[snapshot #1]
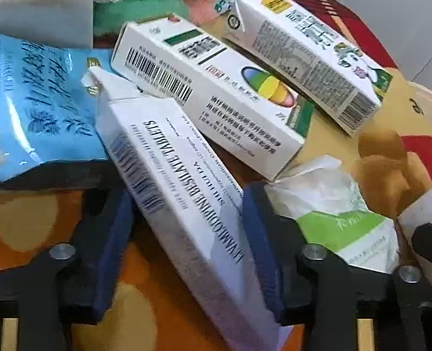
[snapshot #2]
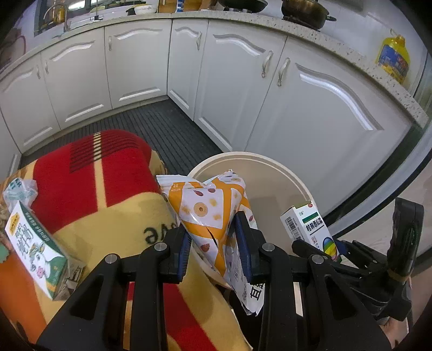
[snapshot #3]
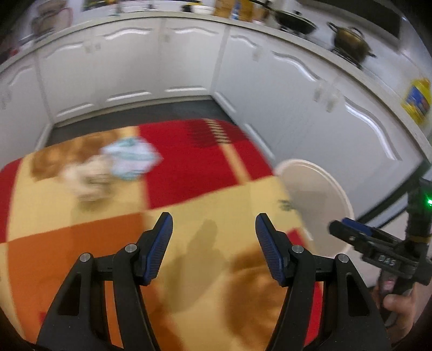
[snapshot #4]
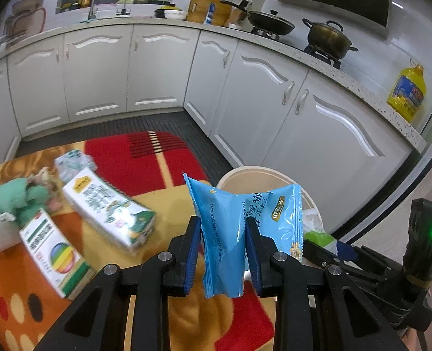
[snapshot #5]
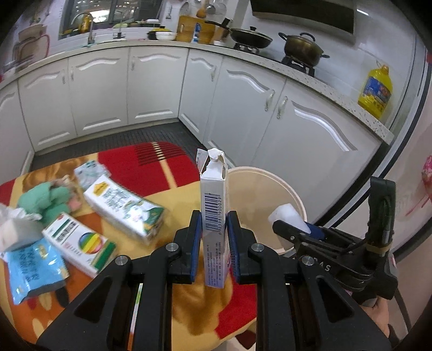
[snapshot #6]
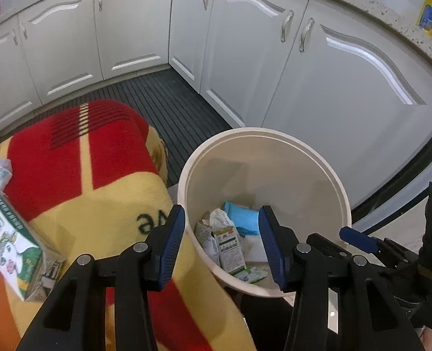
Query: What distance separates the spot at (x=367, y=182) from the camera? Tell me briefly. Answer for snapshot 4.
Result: Roughly 43.3 centimeters.
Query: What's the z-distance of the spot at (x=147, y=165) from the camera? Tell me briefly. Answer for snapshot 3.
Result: 19.1 centimeters.
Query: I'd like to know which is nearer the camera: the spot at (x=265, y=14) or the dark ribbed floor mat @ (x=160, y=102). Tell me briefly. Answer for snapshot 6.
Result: Pretty sure it's the spot at (x=265, y=14).
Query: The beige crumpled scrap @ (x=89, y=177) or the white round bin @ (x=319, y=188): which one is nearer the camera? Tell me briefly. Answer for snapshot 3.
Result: The beige crumpled scrap is nearer.
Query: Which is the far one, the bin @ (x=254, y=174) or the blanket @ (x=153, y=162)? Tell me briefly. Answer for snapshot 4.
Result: The bin is farther.
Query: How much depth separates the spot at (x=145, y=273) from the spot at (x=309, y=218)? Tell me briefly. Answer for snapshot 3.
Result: It's 41.0 centimeters farther away.
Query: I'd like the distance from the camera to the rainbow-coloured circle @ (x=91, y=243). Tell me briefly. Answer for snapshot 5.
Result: The depth is 14.9 centimeters.
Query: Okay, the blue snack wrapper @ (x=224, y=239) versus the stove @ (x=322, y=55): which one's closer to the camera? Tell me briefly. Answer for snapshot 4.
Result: The blue snack wrapper is closer.
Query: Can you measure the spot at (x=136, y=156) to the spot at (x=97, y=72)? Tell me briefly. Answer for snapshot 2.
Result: Around 107.8 centimeters, point to point.
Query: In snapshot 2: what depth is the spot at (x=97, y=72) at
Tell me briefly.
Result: 73.4 centimeters.
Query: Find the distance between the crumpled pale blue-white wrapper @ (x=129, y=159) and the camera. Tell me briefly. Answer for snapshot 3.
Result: Roughly 17.0 centimeters from the viewpoint.
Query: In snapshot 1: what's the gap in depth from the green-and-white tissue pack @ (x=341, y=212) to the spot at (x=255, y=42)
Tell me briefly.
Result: It's 5.5 centimeters farther away.
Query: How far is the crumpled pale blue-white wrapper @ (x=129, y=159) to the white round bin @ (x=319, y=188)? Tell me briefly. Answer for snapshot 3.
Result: It's about 47.5 centimeters.
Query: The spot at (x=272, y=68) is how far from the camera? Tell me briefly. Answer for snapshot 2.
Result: That's 45.0 centimeters.
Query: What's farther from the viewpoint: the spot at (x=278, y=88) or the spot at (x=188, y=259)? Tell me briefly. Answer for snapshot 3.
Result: The spot at (x=278, y=88).
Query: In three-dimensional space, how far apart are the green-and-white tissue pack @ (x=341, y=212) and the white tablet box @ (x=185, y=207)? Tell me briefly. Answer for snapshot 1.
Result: Roughly 8.2 centimeters in a straight line.
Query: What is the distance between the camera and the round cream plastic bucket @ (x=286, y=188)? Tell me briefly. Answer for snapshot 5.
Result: Somewhere near 46.6 centimeters.
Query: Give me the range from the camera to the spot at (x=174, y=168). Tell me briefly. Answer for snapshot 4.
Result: I'd say 28.5 centimeters.
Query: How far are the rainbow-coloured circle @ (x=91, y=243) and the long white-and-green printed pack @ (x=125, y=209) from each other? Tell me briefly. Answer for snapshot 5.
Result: About 6.5 centimeters apart.
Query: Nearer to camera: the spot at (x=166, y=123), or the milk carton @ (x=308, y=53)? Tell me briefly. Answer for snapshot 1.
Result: The spot at (x=166, y=123) is closer.
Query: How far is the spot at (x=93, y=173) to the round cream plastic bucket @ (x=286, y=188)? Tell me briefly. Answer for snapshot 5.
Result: Best guess: 48.3 centimeters.
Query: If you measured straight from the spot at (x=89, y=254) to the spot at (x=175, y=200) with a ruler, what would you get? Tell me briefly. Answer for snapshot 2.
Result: About 11.9 centimeters.
